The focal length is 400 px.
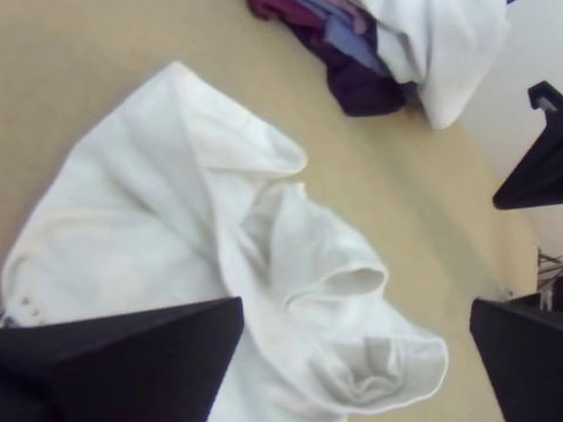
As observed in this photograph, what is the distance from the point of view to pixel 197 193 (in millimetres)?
229

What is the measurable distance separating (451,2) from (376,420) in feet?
1.38

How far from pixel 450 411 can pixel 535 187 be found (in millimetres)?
241

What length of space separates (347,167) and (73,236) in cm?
24.7

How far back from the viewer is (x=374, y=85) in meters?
0.41

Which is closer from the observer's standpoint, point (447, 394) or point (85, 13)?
point (85, 13)

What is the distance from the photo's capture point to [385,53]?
374 mm

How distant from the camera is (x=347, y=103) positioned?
383 mm

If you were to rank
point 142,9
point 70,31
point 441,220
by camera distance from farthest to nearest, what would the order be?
point 441,220 > point 142,9 > point 70,31

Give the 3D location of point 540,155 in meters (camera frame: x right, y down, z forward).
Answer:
(0.176, -0.039, 0.230)

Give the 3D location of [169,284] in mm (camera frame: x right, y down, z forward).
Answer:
(-64, 41, 217)

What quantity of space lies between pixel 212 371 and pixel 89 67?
229 millimetres

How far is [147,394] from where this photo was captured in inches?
2.68

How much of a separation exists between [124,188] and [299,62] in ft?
0.75

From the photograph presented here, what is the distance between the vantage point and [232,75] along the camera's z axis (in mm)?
315

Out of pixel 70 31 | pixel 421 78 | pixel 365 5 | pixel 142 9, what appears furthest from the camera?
pixel 421 78

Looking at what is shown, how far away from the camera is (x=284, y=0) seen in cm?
34.3

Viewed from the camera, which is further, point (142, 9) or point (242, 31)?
point (242, 31)

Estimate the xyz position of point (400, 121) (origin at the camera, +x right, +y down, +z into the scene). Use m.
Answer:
(0.141, -0.108, 0.453)

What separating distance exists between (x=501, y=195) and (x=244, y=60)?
236 millimetres

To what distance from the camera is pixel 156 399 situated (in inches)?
2.78

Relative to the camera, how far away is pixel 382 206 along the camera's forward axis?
1.230ft

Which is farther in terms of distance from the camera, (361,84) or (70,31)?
(361,84)
